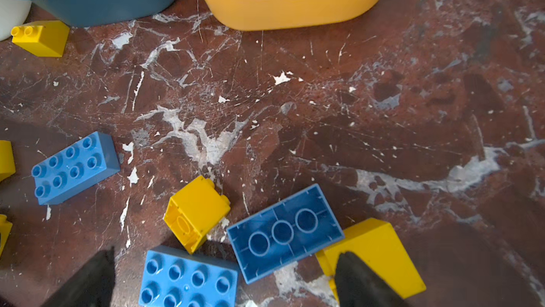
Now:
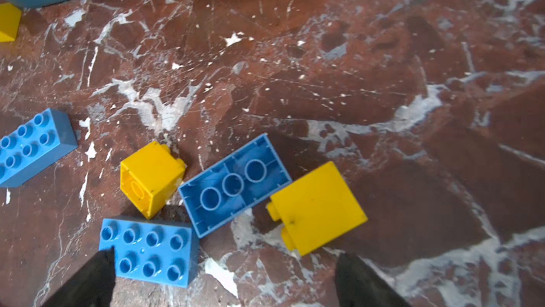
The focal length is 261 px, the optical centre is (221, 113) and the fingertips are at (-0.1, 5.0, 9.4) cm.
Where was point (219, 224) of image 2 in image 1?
[267, 272]
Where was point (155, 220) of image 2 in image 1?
[198, 256]
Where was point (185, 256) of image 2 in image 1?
[230, 300]
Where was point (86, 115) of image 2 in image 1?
[130, 139]
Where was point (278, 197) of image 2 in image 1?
[331, 253]
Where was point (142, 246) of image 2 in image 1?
[186, 283]
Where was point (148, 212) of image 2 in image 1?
[192, 248]
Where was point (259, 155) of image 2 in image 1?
[310, 204]
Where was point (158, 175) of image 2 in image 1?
[206, 213]
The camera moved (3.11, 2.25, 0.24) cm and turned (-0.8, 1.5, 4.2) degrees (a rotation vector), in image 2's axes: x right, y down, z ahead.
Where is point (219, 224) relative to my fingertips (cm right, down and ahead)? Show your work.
In image 1: (267, 272)
Lens distortion: small
Corrected for the turn = (267, 272) rotated by (0.8, -1.5, -4.2) degrees = (271, 263)
Shift in x = 271 - 219 = 52 px
Pixels from centre = 271 - 221 = 50 px
Depth = (focal length · move right - pixels from centre · move ahead) / shift = (261 · 3.11 - 50 · 0.24) / 52 = (811.71 - 12) / 52 = 799.71 / 52 = 15.4 cm
Right of the camera ≈ -0.1 cm
Down from the camera ≈ 6.1 cm
Offset = (right, down, depth) - fingertips = (-0.1, 6.1, 15.4) - (-0.1, 5.0, 9.4) = (0.0, 1.1, 6.0) cm
If I closed now, would that point be between the fingertips? no
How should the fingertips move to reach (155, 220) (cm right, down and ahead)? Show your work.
In image 1: (198, 256)
Lens distortion: small
Corrected for the turn = (198, 256) rotated by (0.8, -1.5, -4.2) degrees = (202, 253)
Shift in x = 202 - 155 = 47 px
Pixels from centre = 202 - 221 = -19 px
Depth = (focal length · move right - pixels from centre · move ahead) / shift = (261 · 3.11 - (-19) · 0.24) / 47 = (811.71 - (-4.56)) / 47 = 816.27 / 47 = 17.4 cm
Right of the camera ≈ -4.3 cm
Down from the camera ≈ 6.6 cm
Offset = (right, down, depth) - fingertips = (-4.3, 6.6, 17.4) - (-0.1, 5.0, 9.4) = (-4.2, 1.6, 8.0) cm
If I closed now, would that point be between the fingertips? no
